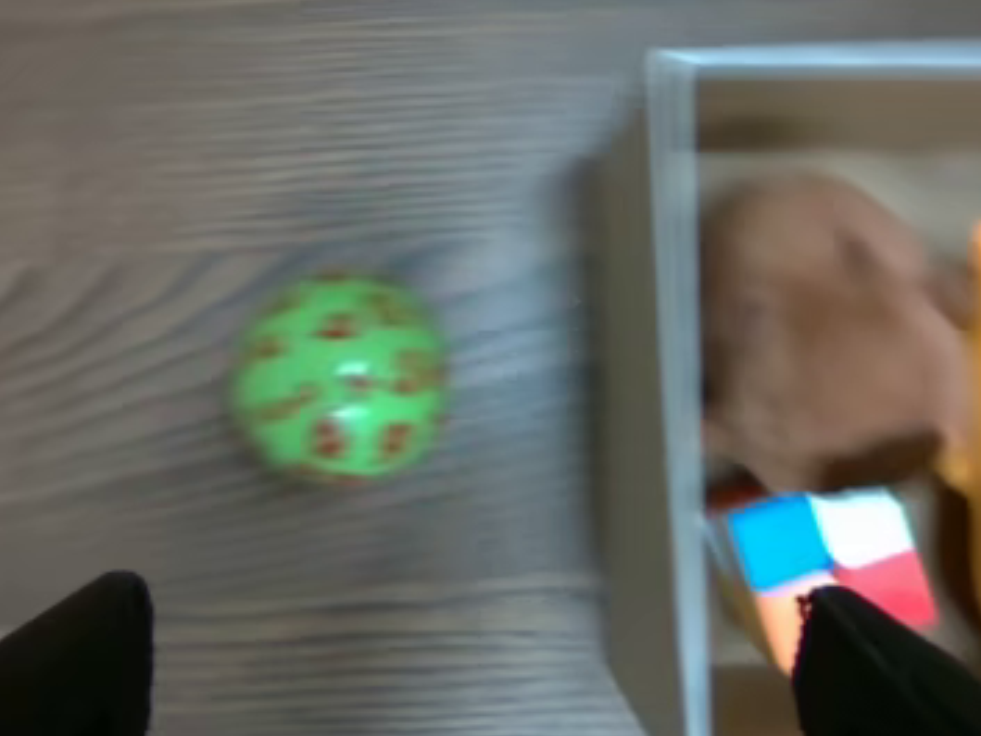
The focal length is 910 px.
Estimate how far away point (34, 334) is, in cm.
31.2
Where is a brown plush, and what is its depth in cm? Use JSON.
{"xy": [832, 351], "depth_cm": 21.7}
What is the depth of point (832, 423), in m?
0.22
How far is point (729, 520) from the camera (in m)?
0.27
